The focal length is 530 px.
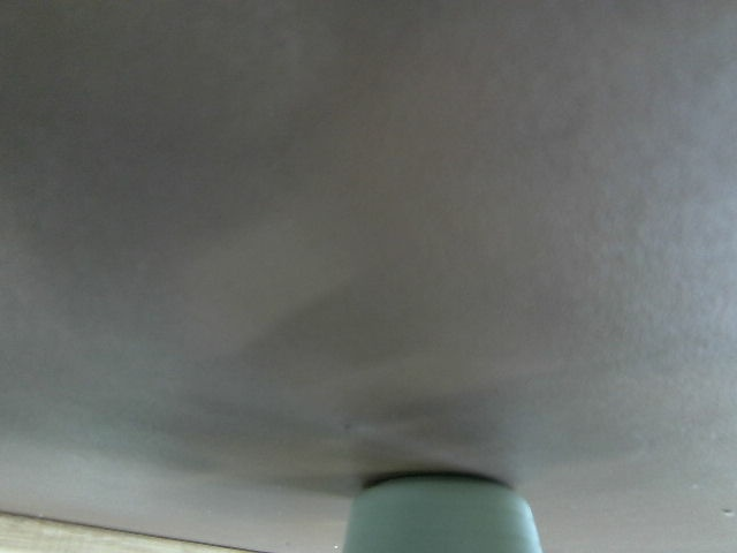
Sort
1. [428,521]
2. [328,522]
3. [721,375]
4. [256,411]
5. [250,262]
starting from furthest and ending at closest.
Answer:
[328,522] > [428,521] > [256,411] > [721,375] > [250,262]

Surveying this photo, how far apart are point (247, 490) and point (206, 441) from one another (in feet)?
0.188

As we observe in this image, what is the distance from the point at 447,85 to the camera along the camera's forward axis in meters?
0.046

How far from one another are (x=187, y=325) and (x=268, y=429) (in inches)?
2.06

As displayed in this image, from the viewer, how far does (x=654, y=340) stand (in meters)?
0.082

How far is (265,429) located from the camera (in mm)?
129

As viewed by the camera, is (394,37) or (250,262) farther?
(250,262)

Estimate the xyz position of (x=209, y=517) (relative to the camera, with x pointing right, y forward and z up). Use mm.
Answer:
(-73, 243, -111)

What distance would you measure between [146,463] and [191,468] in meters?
0.013

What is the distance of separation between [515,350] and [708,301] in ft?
0.093

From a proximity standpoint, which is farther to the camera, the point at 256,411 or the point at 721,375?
the point at 256,411

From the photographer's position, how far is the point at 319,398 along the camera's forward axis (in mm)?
110

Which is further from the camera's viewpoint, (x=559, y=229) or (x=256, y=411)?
(x=256, y=411)

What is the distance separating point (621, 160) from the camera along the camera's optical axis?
0.052 meters

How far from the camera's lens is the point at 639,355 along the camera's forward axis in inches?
3.41

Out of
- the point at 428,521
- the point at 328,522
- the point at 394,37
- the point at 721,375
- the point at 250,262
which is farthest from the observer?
the point at 328,522

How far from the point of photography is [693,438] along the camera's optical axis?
11.9 centimetres

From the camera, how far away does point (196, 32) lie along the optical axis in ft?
0.141

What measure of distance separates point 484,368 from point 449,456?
2.31 inches

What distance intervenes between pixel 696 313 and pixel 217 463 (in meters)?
0.135

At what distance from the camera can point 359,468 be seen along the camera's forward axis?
15.8cm

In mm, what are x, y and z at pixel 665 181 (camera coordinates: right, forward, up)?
(30, 54, 10)

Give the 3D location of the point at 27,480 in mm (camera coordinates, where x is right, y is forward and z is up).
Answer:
(-127, 196, -76)
